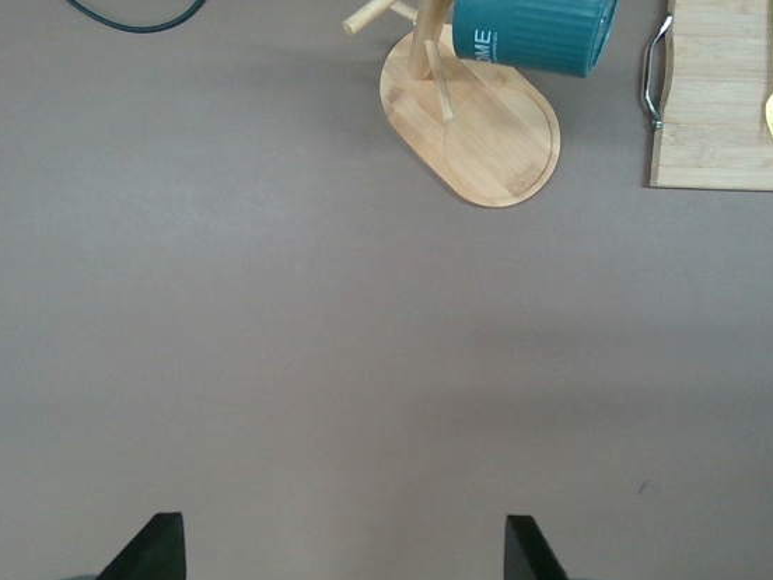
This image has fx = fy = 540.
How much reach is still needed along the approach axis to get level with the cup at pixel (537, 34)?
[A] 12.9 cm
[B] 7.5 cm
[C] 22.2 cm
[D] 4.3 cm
[C]
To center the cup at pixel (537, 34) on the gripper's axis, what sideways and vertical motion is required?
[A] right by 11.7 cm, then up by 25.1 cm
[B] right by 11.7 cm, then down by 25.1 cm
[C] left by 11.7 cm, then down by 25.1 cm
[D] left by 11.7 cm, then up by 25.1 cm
[A]
